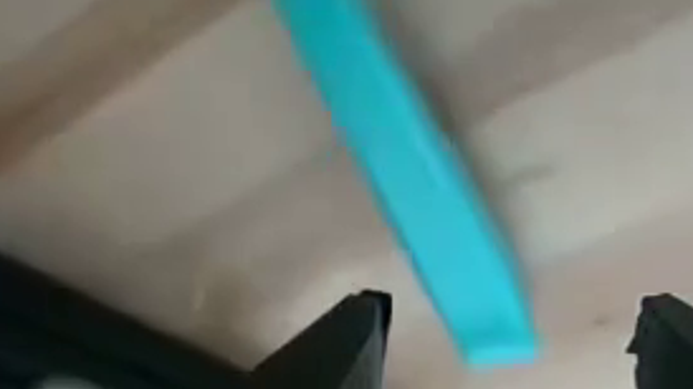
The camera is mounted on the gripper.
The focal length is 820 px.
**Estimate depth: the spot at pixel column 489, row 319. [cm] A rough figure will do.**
Maybe 19 centimeters.

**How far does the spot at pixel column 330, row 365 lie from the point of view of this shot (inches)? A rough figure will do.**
Its depth is about 3 inches.

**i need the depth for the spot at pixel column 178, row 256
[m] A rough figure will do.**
Maybe 0.19 meters.

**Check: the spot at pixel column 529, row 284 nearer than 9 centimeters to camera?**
no

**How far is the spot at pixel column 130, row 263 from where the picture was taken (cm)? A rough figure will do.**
It's 19 centimeters away.

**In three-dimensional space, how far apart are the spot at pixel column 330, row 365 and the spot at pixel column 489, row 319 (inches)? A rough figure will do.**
That's roughly 4 inches.

